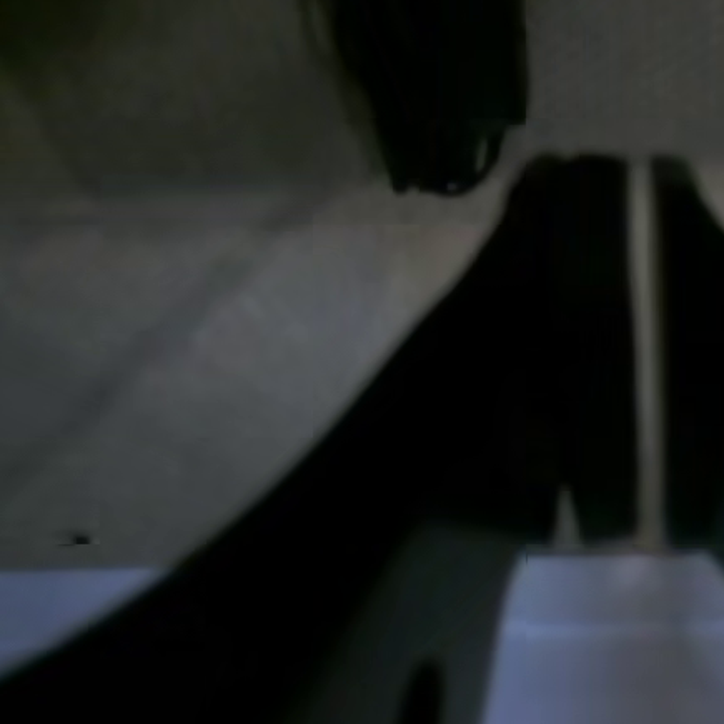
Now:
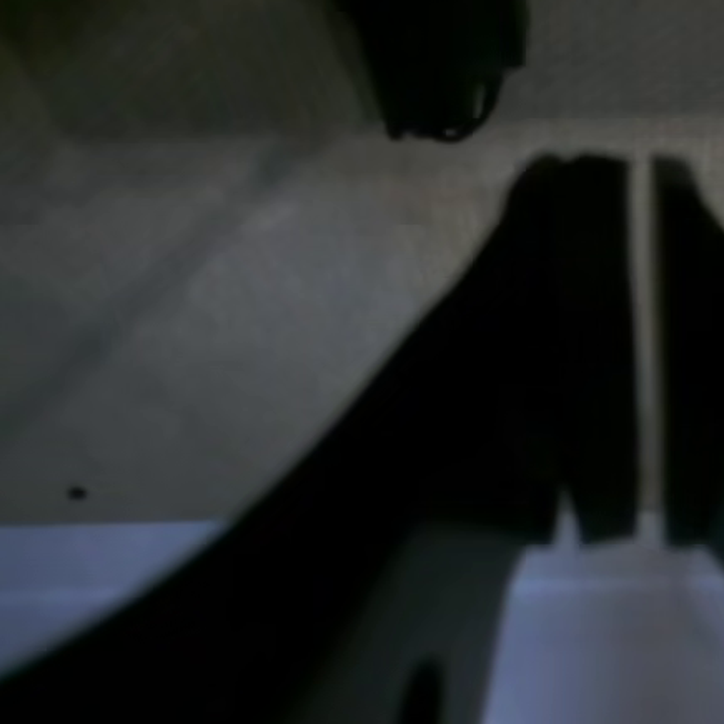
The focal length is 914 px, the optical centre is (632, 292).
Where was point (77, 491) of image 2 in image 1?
[80, 537]
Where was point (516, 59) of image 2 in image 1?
[518, 116]
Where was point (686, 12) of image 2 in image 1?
[683, 71]
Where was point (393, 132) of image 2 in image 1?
[398, 186]
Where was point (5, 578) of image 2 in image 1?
[4, 621]
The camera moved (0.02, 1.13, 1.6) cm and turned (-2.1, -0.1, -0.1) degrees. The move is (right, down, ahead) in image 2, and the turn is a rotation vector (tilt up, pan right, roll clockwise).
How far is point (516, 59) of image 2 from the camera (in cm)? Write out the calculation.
In image 1: (518, 116)
Lens distortion: small
Corrected for the turn = (518, 116) rotated by (2.1, 0.1, 0.1) degrees = (519, 81)
Shift in y = 81 − 59 = 22 px
Pixels from centre = 81 − 292 = -211 px
Depth = (focal length × move down − pixels from centre × move ahead) ÷ shift = (914 × 1.13 − (-211) × 1.6) ÷ 22 = (1032.82 − (-337.6)) ÷ 22 = 1370.42 ÷ 22 = 62.3 cm
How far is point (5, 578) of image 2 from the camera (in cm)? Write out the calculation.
In image 1: (4, 621)
Lens distortion: small
Corrected for the turn = (4, 621) rotated by (2.1, 0.1, 0.1) degrees = (14, 582)
Shift in x = 14 − 5 = 9 px, too small to triangulate
Estimated depth ≈ 116.1 cm
